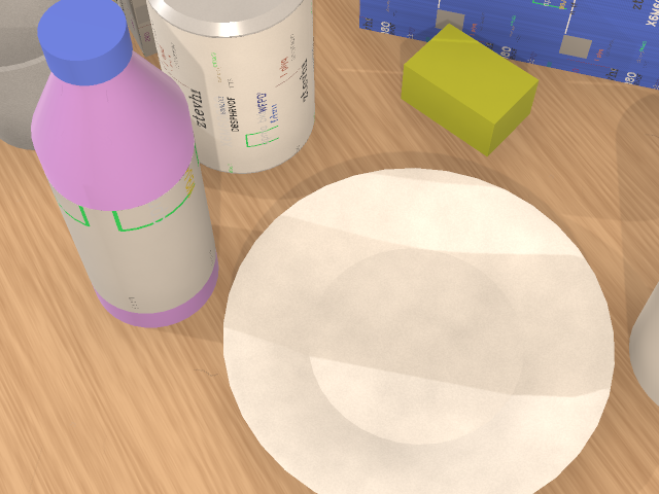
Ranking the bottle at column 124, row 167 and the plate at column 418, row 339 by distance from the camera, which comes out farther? the plate
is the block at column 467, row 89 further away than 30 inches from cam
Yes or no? no
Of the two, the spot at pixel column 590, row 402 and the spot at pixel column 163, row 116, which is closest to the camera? the spot at pixel column 163, row 116
